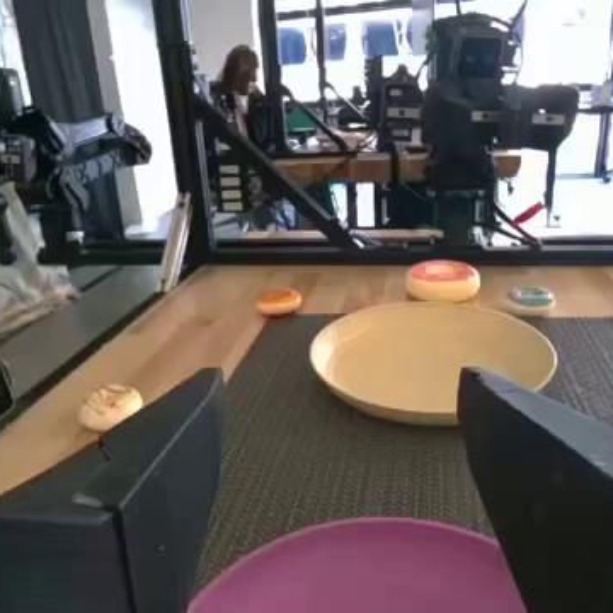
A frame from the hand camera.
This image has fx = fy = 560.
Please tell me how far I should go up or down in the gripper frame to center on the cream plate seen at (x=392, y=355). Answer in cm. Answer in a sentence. The up/down move of the end effector in its own frame that lines it up with the cream plate seen at (x=392, y=355) is 16 centimetres down.
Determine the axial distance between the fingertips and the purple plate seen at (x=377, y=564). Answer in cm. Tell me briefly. 12 centimetres ahead.
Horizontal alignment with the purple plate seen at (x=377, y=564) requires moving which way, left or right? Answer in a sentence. I'm going with right.
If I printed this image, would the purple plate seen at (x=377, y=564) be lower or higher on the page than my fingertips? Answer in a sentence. The purple plate seen at (x=377, y=564) is lower in the image.
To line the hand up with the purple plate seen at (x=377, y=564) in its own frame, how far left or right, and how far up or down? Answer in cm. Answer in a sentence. Move the gripper 3 centimetres to the right and 17 centimetres down.
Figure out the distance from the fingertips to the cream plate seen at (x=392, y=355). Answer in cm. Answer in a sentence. The gap is 39 centimetres.
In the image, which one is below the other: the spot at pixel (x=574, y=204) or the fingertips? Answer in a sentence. In the image, the fingertips are below the spot at pixel (x=574, y=204).
